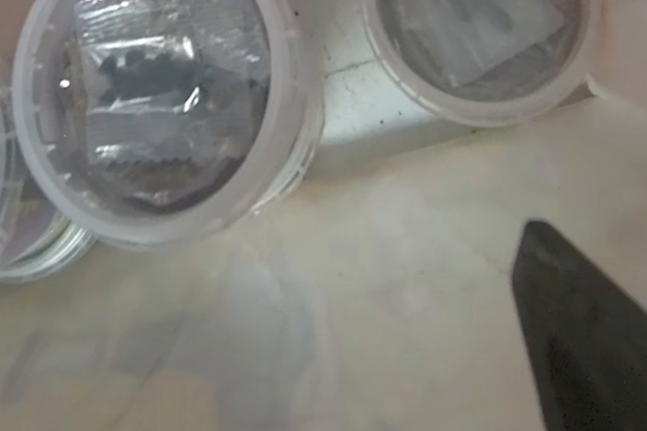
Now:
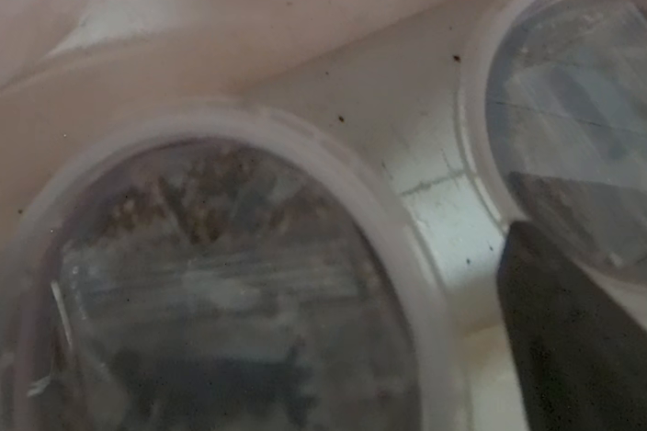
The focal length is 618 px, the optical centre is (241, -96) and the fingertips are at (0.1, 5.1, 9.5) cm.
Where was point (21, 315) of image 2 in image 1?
[47, 43]
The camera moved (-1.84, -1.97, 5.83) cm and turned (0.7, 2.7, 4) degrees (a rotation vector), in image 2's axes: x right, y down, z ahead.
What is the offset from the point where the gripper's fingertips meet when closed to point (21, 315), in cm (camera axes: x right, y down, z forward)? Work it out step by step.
Same point in image 1: (47, 43)
Lens distortion: small
With the camera's turn undone = (47, 43) rotated by (-0.7, -2.7, -4) degrees = (25, 68)
Disparity in y = 68 - 315 = -247 px
Pixels from centre = 68 - (-96) = 164 px
Depth = (focal length * move down - pixels from centre * move ahead) / disparity = (618 * (-1.97) - 164 * 5.83) / (-247) = (-1217.46 - 956.12) / (-247) = -2173.58 / (-247) = 8.8 cm
Right of the camera: about -3.1 cm
Down from the camera: about 5.5 cm
From the fingertips = (right, down, depth) - fingertips = (-3.1, 5.5, 8.8) - (0.1, 5.1, 9.5) = (-3.2, 0.4, -0.7) cm
Between the fingers? maybe
